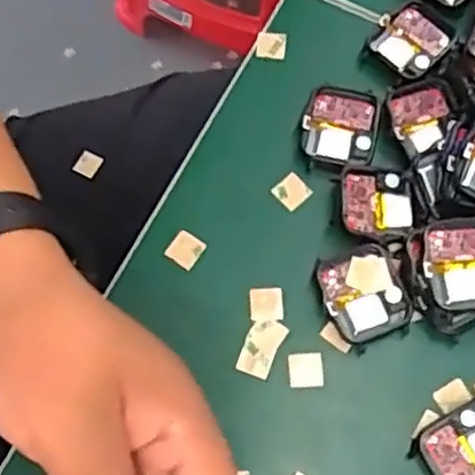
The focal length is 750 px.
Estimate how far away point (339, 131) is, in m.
0.381
